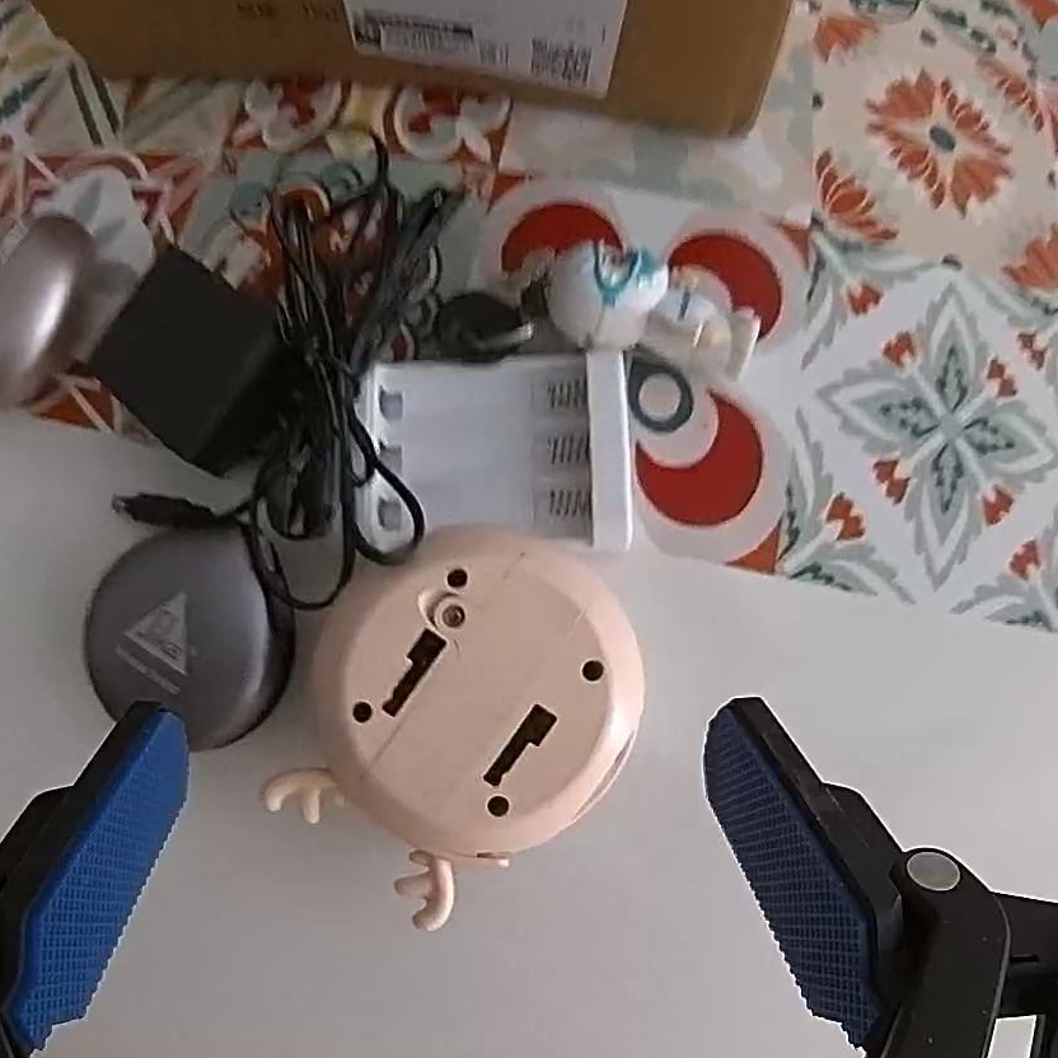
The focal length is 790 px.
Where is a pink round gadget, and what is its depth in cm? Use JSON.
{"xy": [480, 674], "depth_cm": 15.2}
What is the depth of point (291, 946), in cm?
17.9
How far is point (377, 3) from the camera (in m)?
0.174
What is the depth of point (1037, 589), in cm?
16.6
